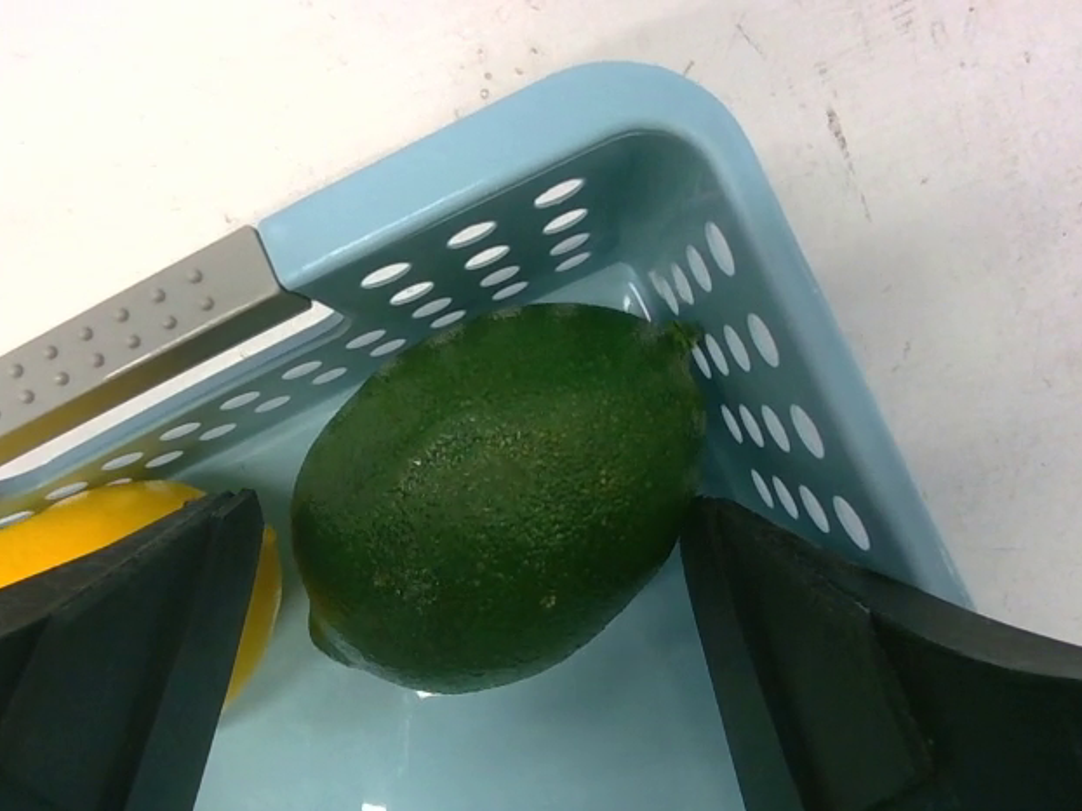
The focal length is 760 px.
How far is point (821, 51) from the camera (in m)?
0.17
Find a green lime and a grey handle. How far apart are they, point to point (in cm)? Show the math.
Green lime: pixel (501, 486), depth ≈ 12.5 cm
Grey handle: pixel (49, 392), depth ≈ 11.3 cm
Offset across the image ≈ 7.0 cm
Depth offset = 12.5 - 11.3 = 1.2 cm
Total distance = √(offset across the image² + depth offset²) = √(7.0² + 1.2²) = 7.1 cm
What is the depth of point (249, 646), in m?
0.17
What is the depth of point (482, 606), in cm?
12.9
